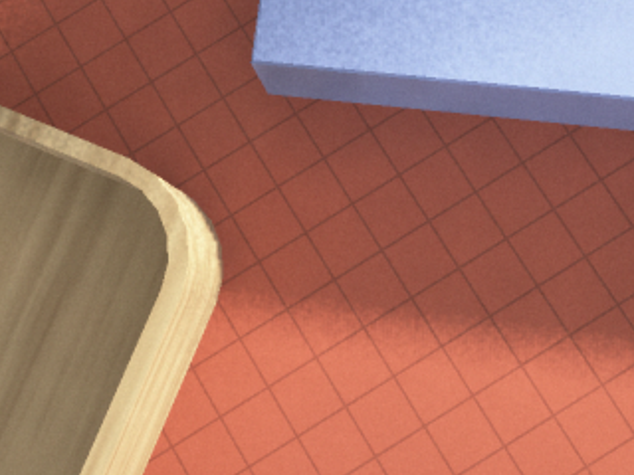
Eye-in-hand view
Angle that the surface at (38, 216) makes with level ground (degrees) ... 0°
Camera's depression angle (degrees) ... 82°
